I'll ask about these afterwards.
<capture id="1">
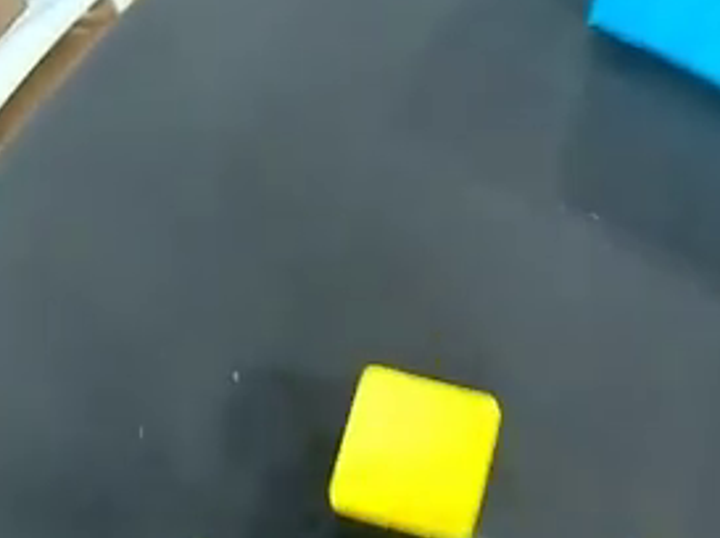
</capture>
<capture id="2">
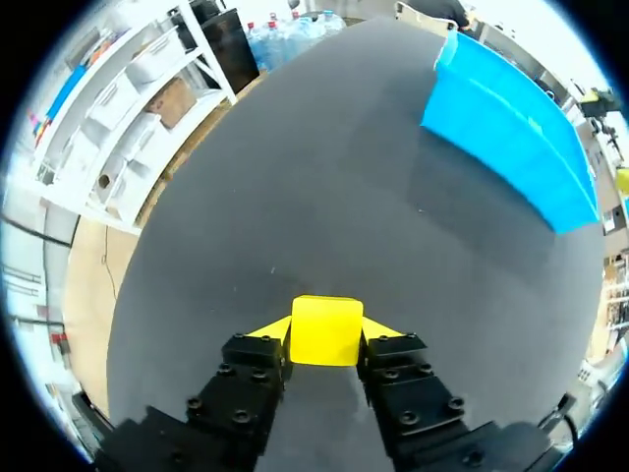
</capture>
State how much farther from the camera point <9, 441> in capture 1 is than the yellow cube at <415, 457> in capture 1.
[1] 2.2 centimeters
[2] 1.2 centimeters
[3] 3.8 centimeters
[3]
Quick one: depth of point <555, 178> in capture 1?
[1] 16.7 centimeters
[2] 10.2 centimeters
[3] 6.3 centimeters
[1]
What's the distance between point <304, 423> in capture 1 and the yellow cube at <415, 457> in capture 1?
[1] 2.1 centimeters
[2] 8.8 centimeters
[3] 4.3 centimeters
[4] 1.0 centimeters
[3]
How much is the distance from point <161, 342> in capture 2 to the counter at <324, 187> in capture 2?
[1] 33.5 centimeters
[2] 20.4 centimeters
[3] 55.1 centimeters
[2]
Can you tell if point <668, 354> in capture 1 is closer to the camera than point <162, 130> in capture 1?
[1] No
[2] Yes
[2]
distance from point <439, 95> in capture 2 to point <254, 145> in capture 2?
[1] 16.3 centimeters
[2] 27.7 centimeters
[1]
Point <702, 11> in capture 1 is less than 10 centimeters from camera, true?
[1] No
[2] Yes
[1]
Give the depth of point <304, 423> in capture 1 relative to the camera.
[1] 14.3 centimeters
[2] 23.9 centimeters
[1]
